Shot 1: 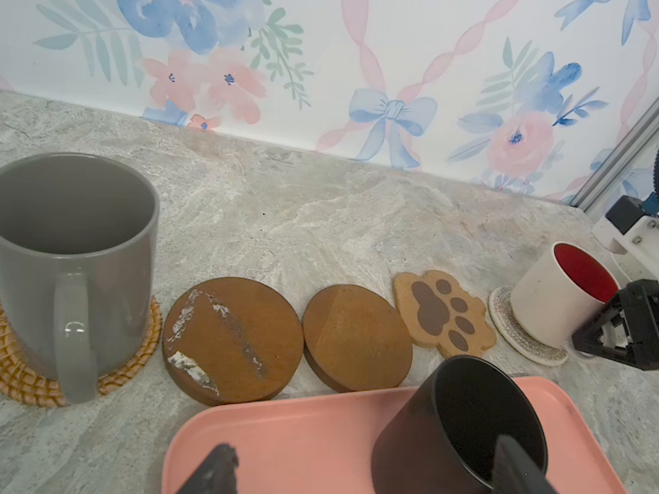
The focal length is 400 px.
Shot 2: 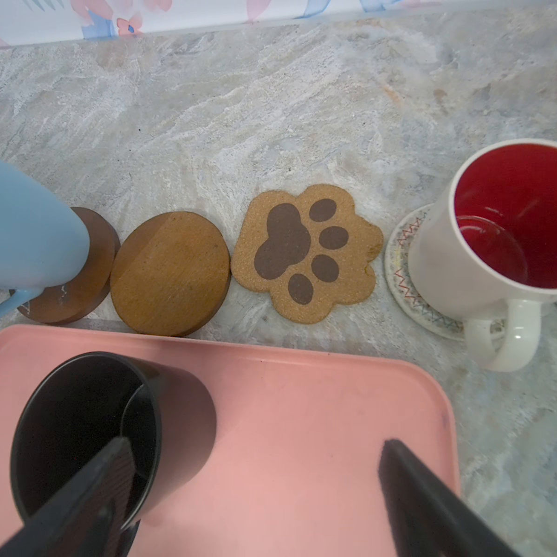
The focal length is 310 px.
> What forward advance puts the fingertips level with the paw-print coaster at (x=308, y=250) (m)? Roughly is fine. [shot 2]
0.18 metres
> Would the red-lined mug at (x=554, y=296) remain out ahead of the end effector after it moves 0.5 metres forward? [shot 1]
no
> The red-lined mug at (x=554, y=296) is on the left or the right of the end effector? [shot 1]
right
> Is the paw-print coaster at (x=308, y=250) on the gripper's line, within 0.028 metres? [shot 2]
no
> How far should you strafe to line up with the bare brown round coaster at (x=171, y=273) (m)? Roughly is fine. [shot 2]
0.07 metres to the left
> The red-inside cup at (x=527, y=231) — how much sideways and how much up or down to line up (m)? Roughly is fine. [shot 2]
0.19 metres to the right and 0.02 metres up
